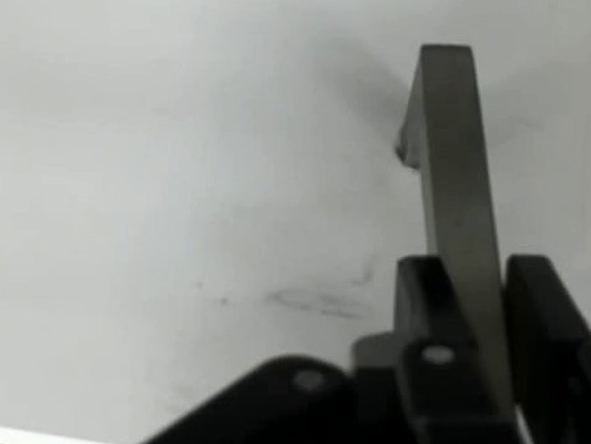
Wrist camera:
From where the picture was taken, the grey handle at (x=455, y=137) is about 19 centimetres away.
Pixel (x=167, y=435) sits 11 centimetres from the camera.
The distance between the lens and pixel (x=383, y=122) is 22 centimetres.
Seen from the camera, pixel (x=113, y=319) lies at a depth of 19 centimetres.
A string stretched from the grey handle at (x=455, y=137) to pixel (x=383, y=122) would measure 3 centimetres.
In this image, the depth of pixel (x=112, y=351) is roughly 19 centimetres.
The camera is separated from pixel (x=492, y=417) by 11 centimetres.
